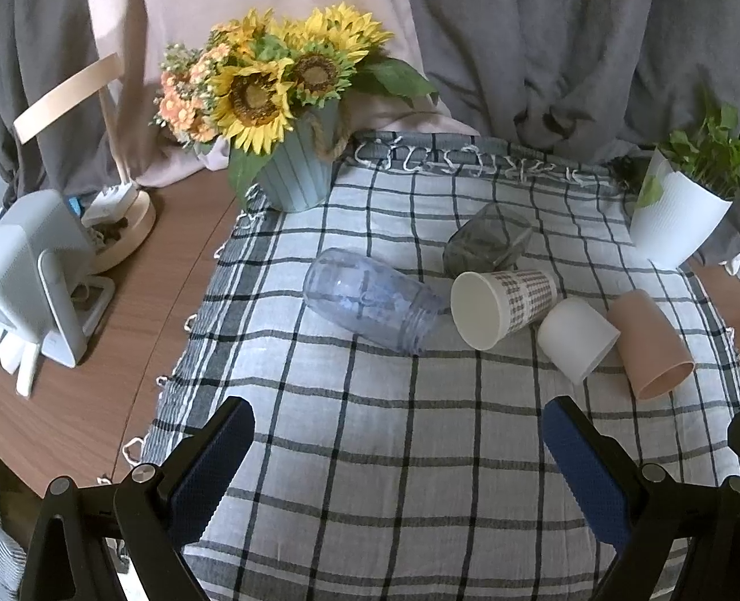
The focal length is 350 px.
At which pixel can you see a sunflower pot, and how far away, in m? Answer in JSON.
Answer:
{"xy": [292, 167], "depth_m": 0.409}

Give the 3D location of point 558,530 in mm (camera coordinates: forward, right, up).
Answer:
(217, 153, -195)

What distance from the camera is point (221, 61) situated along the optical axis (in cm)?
25.1

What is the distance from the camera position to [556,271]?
39.3 centimetres

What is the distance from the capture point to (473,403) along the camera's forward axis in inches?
11.78

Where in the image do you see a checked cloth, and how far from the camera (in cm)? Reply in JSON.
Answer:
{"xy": [402, 455], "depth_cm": 27.4}

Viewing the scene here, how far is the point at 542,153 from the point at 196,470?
1.975 feet

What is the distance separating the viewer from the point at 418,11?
397 millimetres

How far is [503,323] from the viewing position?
0.930 feet

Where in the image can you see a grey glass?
(485,245)

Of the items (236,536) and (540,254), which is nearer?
(236,536)

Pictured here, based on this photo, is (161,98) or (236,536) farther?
(161,98)

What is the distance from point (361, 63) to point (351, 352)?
35.5cm

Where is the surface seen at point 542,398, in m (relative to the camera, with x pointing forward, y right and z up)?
(0.295, 0.161, -0.093)

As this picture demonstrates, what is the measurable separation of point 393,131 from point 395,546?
541 millimetres

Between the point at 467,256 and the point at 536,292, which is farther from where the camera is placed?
the point at 467,256

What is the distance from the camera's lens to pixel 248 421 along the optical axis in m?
0.106

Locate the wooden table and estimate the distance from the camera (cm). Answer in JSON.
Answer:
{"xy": [132, 357], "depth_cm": 34.5}

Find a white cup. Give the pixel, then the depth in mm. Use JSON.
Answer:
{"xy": [577, 337], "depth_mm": 272}

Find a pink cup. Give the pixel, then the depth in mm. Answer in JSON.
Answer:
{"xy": [652, 343], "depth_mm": 257}

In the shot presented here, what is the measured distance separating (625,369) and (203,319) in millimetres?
462

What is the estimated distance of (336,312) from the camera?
0.315 metres

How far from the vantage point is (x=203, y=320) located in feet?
1.205
